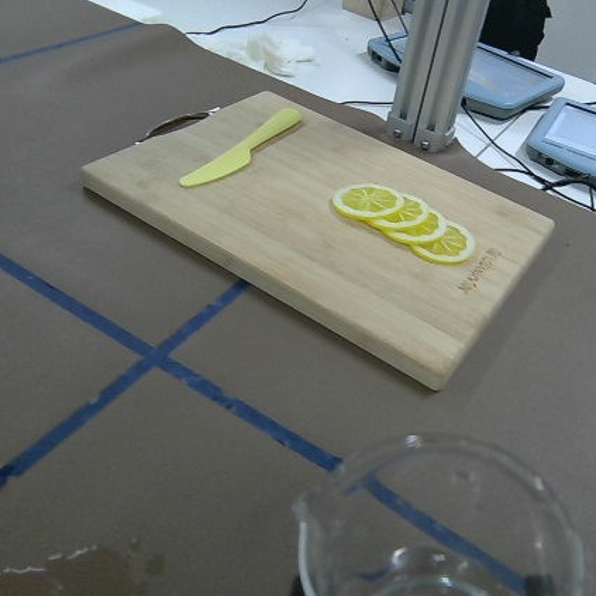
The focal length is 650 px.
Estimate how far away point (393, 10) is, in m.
1.337
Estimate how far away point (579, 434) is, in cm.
41.6
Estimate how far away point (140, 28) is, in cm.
79.9
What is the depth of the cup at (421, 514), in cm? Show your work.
Physical size ≈ 15.1 cm
Opposite edges: (296, 514), (567, 514)
Size in pixels = 567 − 296 = 271 px
Depth = focal length × physical size ÷ size in pixels = 650 × 15.1 ÷ 271 = 36.2 cm
